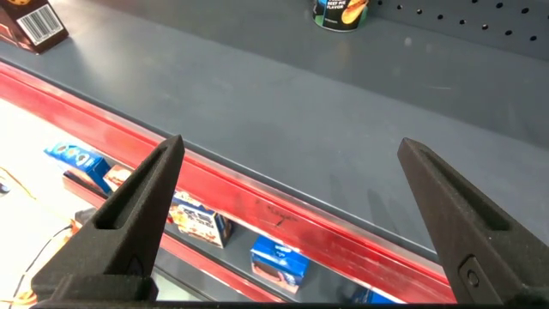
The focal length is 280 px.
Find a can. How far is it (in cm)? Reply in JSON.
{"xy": [338, 14], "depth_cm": 35.9}
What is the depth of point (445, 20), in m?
0.372
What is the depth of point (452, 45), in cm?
34.6
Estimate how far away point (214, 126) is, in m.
0.261
